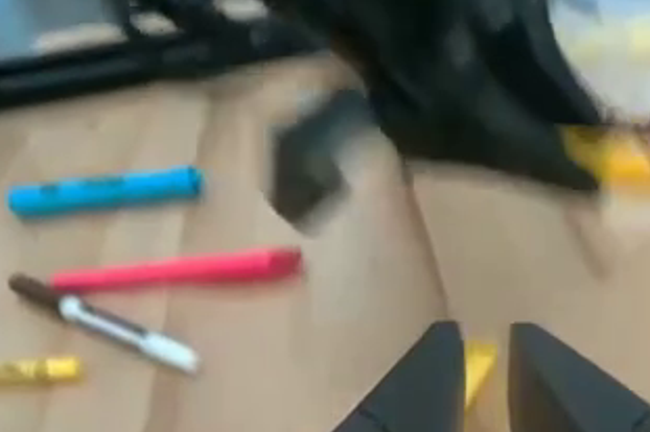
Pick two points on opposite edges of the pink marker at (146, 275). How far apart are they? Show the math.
Real size ≈ 13.6 cm
Edge pixels: (51, 284), (300, 261)
Size in the image = √((300 − 51)² + (284 − 261)²) = 250 px
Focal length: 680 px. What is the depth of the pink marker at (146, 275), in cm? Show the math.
Depth = focal length × real size ÷ size in the image = 680 × 13.6 ÷ 250 = 37.0 cm
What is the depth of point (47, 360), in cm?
31.0
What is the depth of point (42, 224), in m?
0.415
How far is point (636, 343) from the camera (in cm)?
29.0
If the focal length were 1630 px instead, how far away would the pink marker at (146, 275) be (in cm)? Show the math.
Depth = focal length × real size ÷ size in the image = 1630 × 13.6 ÷ 250 = 88.7 cm
